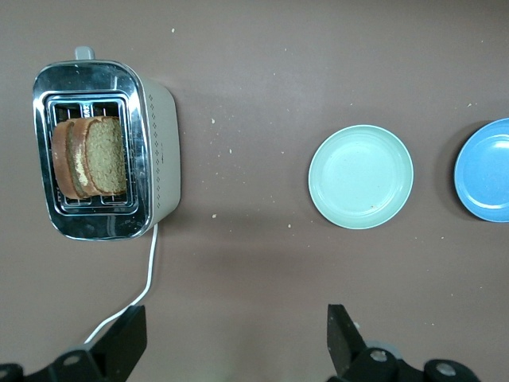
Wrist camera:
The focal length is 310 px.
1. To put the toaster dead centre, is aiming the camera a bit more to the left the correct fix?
Yes
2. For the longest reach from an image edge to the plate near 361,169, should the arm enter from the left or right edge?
Left
